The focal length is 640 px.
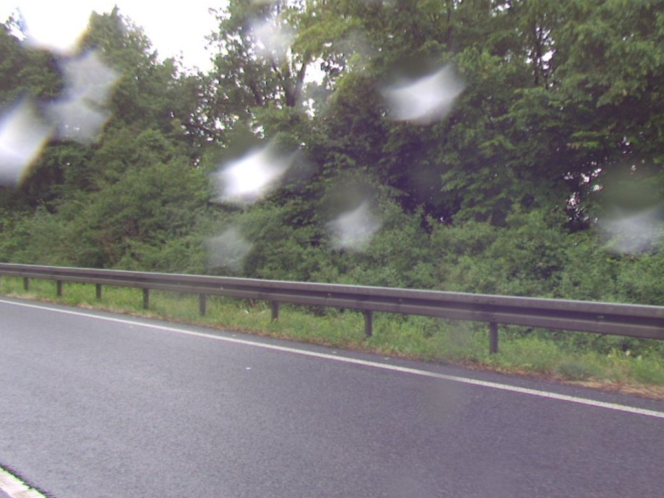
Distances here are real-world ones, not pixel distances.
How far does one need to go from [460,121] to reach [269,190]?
4816 mm

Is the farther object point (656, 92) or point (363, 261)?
point (363, 261)

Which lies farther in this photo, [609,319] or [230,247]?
[230,247]

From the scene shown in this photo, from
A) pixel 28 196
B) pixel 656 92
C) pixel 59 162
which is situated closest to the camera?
pixel 656 92

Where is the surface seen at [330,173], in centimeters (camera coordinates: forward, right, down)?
(1611, -1, -184)

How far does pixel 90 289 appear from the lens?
1753 cm

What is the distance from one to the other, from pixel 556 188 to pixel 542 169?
28.7 inches

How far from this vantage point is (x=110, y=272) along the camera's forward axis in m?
16.7

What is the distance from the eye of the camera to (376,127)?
14.1 m

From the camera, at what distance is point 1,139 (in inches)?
976

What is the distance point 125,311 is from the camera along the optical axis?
12700 mm

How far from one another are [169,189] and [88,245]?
298 centimetres

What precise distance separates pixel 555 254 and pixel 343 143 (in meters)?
6.06

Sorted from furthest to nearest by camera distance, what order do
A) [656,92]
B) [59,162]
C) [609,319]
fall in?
1. [59,162]
2. [656,92]
3. [609,319]

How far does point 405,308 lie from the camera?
799 centimetres

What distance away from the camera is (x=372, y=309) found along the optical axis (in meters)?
8.45

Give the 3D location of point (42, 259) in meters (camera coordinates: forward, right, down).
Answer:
(19.79, -8.38, 0.29)

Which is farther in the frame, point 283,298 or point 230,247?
point 230,247

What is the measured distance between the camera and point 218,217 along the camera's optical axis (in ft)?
54.0

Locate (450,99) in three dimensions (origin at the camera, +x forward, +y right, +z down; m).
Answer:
(12.14, 2.28, -2.79)

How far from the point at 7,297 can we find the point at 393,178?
10.2 metres

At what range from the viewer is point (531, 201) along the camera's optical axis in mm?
11666

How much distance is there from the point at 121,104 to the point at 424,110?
54.4ft
